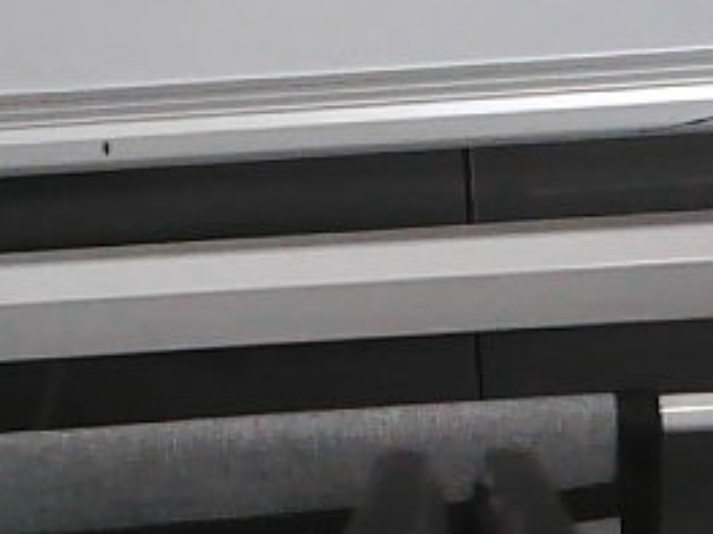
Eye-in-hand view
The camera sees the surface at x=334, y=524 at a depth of 37 cm.
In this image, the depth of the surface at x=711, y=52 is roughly 28 cm.
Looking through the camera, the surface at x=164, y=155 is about 30 cm away.
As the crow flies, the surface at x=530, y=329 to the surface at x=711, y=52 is 9 cm.
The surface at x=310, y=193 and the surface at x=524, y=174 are 5 cm apart.
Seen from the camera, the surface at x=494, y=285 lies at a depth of 32 cm.
